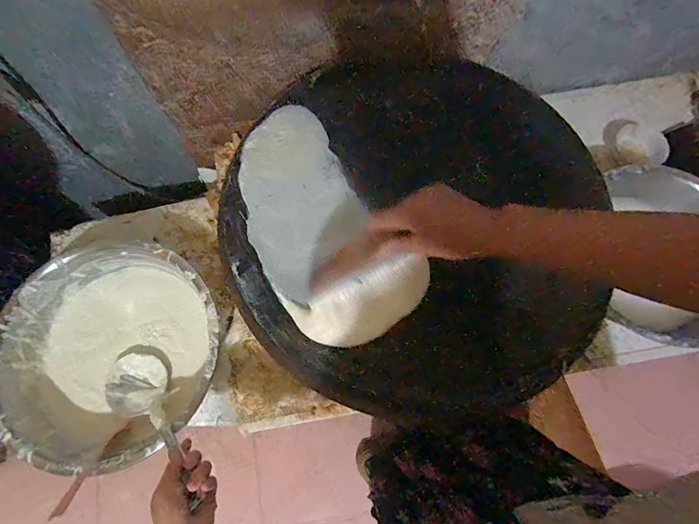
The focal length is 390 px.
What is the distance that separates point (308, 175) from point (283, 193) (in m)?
0.044

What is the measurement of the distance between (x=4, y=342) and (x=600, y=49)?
1279 mm

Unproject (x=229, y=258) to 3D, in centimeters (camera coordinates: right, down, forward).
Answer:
(-16.6, -0.4, 51.4)

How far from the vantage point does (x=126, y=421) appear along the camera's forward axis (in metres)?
0.650

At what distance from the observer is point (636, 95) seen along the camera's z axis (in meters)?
0.898

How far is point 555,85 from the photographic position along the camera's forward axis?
0.928 meters

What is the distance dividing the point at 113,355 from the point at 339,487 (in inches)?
34.30

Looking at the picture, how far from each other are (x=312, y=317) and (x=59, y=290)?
574 millimetres

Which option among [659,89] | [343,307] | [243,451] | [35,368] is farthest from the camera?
[243,451]

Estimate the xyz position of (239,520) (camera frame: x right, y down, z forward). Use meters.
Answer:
(-0.336, 0.773, 1.135)

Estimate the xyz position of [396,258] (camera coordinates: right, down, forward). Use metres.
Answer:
(0.056, -0.005, 0.488)

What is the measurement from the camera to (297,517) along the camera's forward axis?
119.7 centimetres

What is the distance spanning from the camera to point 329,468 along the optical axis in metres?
1.270

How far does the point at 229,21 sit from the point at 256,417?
0.705 meters

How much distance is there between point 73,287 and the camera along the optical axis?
2.384 feet

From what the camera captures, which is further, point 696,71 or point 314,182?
point 696,71

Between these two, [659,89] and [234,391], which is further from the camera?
[659,89]

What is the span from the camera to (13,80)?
0.592 meters

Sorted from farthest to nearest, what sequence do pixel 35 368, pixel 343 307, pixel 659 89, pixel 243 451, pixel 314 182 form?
pixel 243 451
pixel 659 89
pixel 35 368
pixel 314 182
pixel 343 307

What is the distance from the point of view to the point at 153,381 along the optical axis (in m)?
0.694

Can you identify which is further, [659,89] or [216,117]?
[659,89]

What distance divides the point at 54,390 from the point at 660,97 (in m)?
1.412

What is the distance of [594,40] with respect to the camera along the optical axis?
0.815 metres
